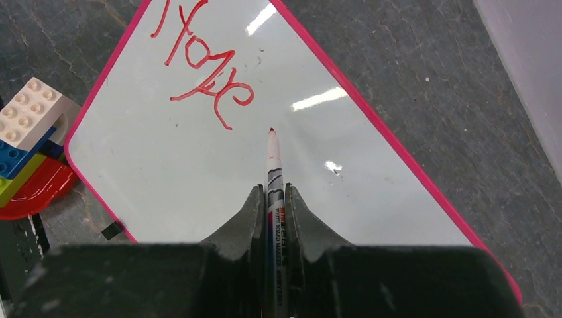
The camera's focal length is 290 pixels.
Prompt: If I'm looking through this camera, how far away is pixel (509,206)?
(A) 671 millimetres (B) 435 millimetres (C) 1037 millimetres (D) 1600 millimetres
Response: B

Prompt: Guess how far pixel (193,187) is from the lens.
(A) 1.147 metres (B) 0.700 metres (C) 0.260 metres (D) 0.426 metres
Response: C

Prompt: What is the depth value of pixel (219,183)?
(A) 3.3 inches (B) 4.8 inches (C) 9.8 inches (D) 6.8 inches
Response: C

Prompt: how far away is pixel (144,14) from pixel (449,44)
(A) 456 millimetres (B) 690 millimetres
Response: A

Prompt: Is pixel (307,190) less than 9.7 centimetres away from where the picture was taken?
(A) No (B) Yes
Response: A

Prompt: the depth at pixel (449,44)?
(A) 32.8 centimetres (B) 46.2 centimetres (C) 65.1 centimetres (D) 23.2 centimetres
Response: B

